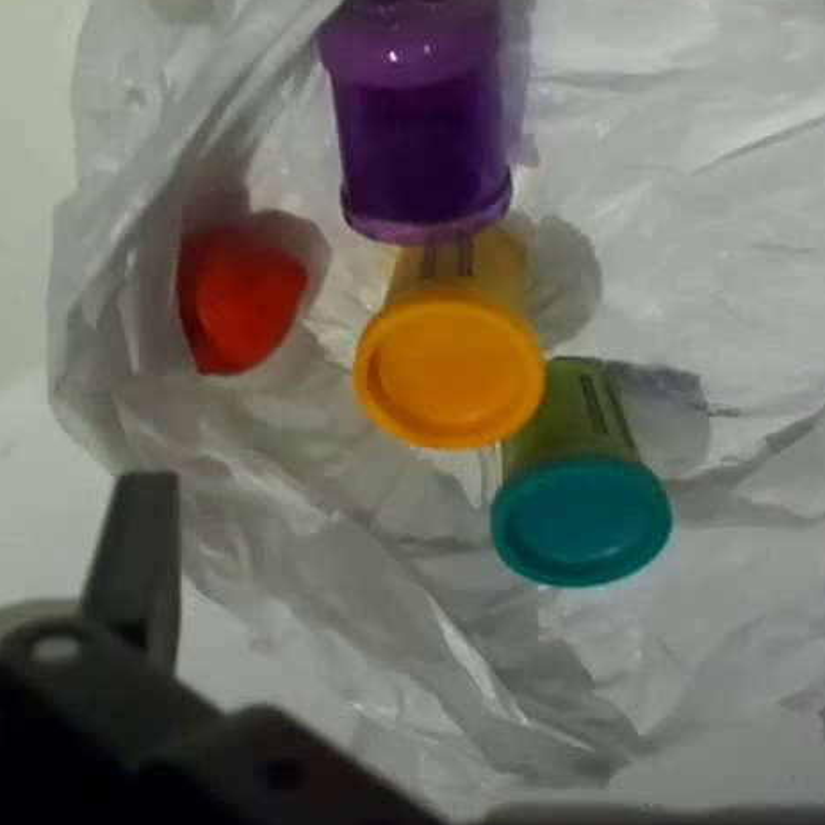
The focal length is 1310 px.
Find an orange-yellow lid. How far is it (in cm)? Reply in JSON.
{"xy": [451, 353], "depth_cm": 34.7}
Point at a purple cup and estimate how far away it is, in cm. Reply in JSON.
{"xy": [412, 36], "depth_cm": 30.2}
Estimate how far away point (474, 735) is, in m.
0.40
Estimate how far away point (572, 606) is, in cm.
42.3
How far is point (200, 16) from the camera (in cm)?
28.4
